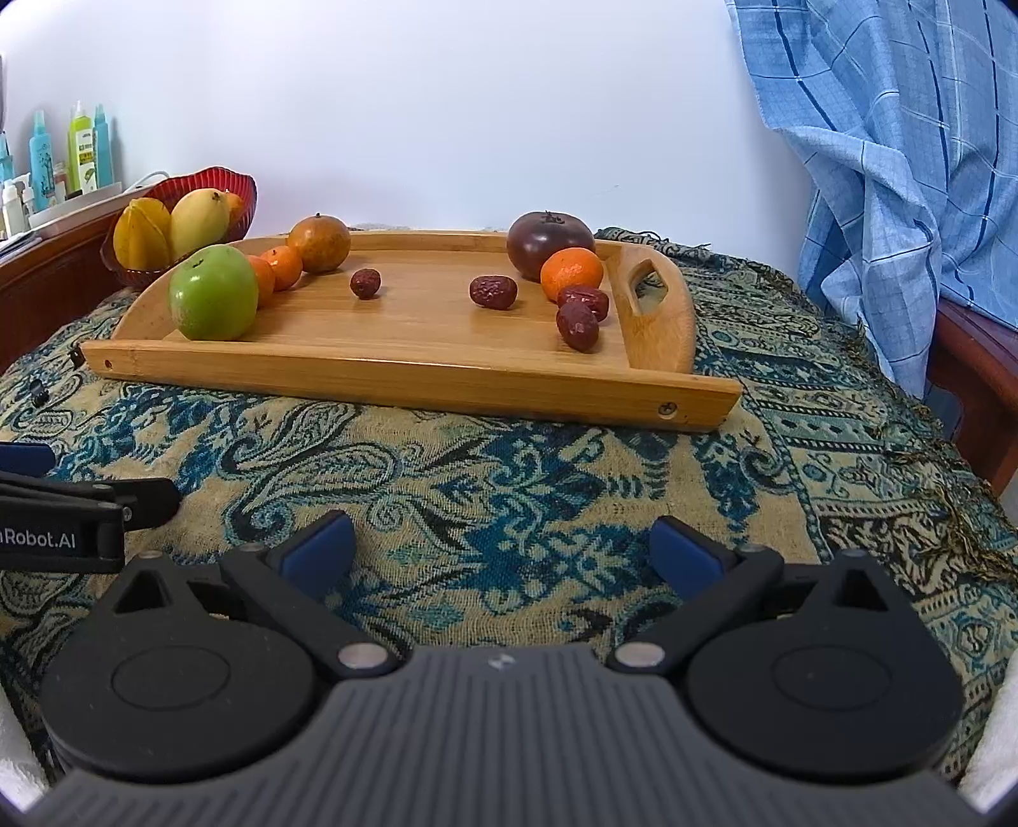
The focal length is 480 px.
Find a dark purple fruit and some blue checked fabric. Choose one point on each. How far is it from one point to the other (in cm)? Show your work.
Dark purple fruit: pixel (489, 291), depth ≈ 28.0 cm
Blue checked fabric: pixel (896, 248), depth ≈ 32.5 cm
Difference in the image plane ≈ 40.1 cm
Depth difference = 32.5 − 28.0 = 4.5 cm
Distance = √(difference in the image plane² + depth difference²) = √(40.1² + 4.5²) = 40.4 cm
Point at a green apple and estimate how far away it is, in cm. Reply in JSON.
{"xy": [214, 288], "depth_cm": 21.9}
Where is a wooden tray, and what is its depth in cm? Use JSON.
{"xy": [644, 389], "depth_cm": 18.4}
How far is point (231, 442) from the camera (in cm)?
18.6
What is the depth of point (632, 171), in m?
0.579
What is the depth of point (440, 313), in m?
0.284
